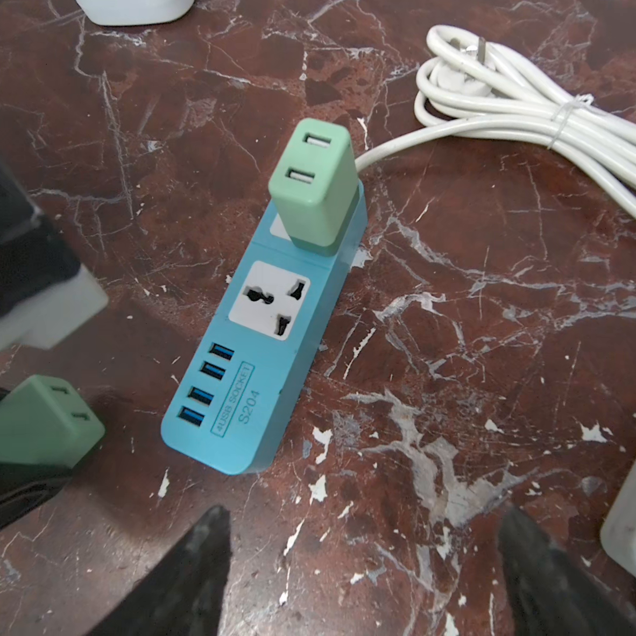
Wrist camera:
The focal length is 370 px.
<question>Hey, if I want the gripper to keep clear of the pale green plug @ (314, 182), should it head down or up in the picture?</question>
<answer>down</answer>
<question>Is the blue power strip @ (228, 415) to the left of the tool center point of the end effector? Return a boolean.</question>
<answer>true</answer>
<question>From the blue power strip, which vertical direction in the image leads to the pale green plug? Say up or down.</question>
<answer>up</answer>
